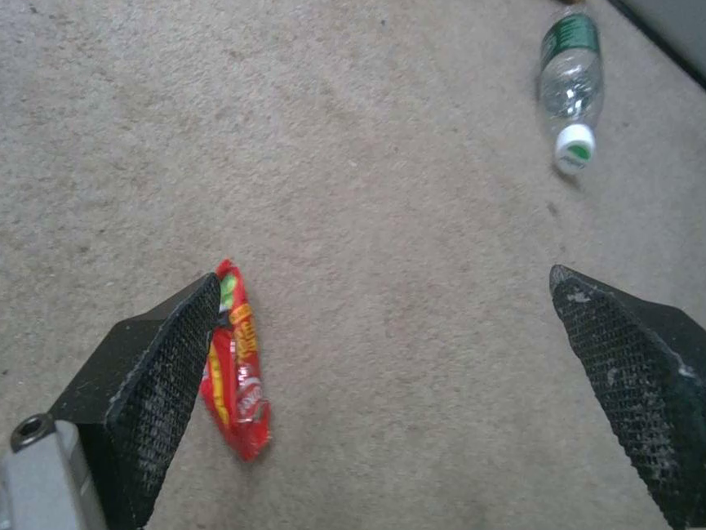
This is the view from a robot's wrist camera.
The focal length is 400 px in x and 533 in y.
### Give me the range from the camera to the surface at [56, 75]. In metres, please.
The surface at [56, 75] sits about 0.251 metres away.

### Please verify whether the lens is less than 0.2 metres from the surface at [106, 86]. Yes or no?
No

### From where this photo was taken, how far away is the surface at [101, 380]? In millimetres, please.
Estimated at 81 millimetres.

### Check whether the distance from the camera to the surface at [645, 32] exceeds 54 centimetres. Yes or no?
Yes

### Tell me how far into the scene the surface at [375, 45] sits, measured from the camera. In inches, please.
The camera is 16.3 inches from the surface at [375, 45].

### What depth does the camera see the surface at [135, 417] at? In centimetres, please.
The depth is 8.1 centimetres.

